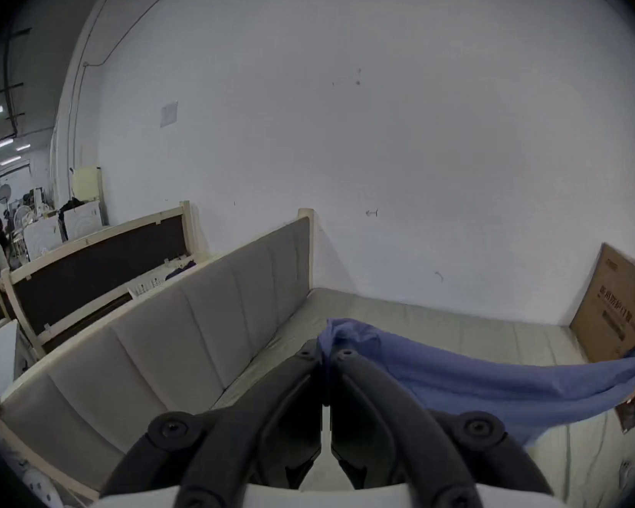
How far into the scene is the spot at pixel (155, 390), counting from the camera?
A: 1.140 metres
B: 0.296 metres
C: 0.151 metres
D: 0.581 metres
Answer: B
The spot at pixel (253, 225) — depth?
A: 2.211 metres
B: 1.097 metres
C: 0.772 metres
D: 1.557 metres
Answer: B
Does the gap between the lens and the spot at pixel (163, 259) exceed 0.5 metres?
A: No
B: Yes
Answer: B
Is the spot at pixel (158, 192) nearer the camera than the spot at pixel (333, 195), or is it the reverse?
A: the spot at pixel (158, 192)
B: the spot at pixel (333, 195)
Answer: B
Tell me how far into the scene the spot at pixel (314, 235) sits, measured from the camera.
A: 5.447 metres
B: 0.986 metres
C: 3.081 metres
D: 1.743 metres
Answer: B
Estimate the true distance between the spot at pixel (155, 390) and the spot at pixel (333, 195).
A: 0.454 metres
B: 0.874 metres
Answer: B
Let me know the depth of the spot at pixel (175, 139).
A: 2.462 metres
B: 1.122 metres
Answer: B
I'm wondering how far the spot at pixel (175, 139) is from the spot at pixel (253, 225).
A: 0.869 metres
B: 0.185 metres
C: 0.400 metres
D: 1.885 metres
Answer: A
